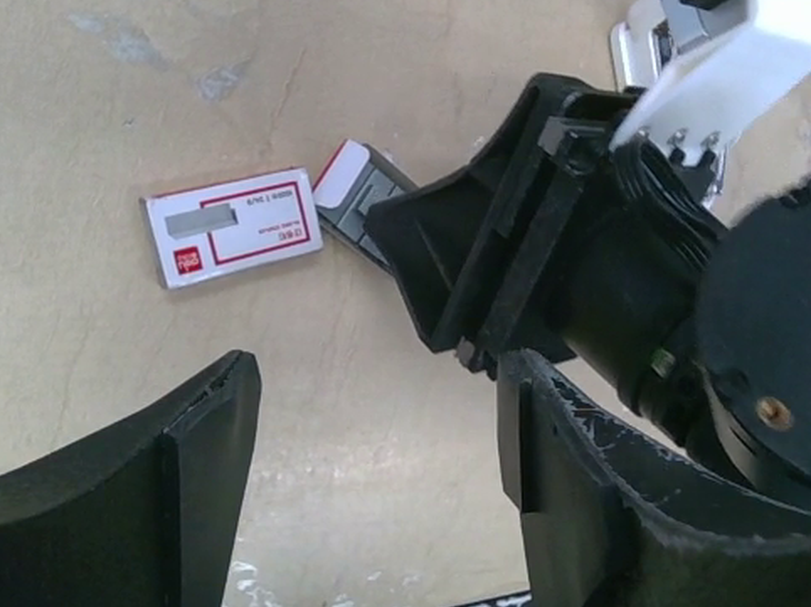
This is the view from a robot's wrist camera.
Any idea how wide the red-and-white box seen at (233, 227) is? My estimate is 1.4 inches.
